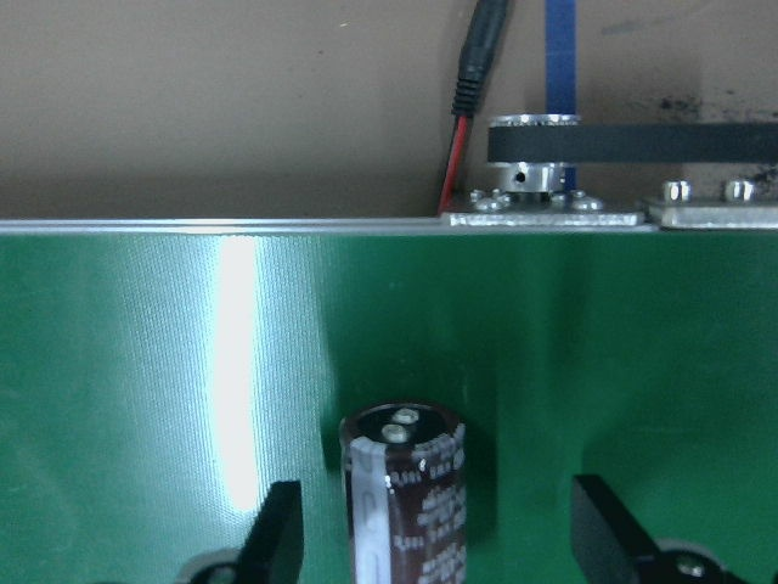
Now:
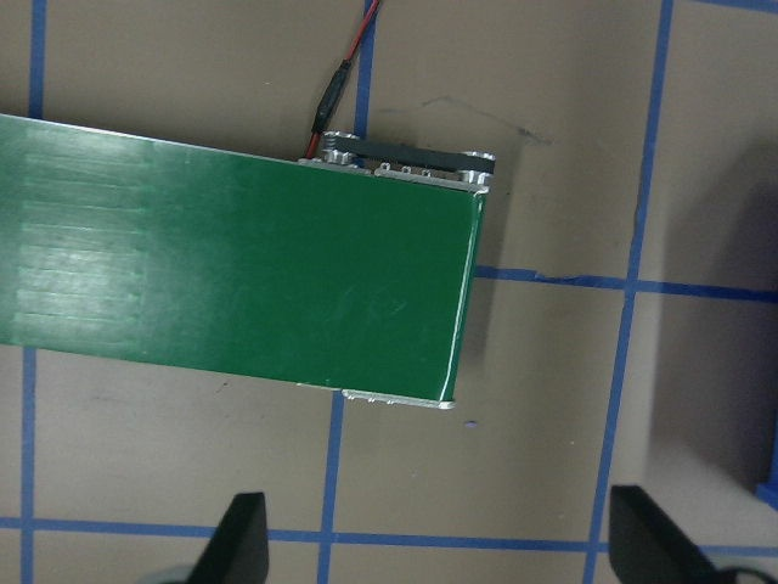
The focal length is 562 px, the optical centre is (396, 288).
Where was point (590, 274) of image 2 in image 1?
out of view
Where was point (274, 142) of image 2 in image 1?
[375, 151]
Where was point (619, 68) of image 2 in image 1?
out of view
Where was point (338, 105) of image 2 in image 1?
[506, 40]
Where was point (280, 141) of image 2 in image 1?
[387, 146]
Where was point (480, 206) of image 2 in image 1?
out of view
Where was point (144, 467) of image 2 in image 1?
out of view
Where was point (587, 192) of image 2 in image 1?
out of view
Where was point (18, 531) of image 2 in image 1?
out of view
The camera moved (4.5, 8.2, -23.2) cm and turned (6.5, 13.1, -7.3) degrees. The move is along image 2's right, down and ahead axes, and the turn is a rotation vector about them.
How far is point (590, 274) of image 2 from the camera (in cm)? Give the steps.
Same point in image 1: out of view, so can't triangulate
Estimated depth ~ 47.0 cm
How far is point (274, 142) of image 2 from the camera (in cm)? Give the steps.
Same point in image 1: (375, 151)
Lens distortion: small
With the camera's turn undone = (375, 151) rotated by (-6.5, -13.1, 7.3) degrees = (259, 204)
Shift in y = 204 - 142 = 62 px
Pixels from centre = 204 - 288 = -84 px
Depth = (focal length * move down - pixels from centre * move ahead) / shift = (562 * 8.2 - (-84) * (-23.2)) / 62 = (4608.4 - 1948.8) / 62 = 2659.6 / 62 = 42.9 cm
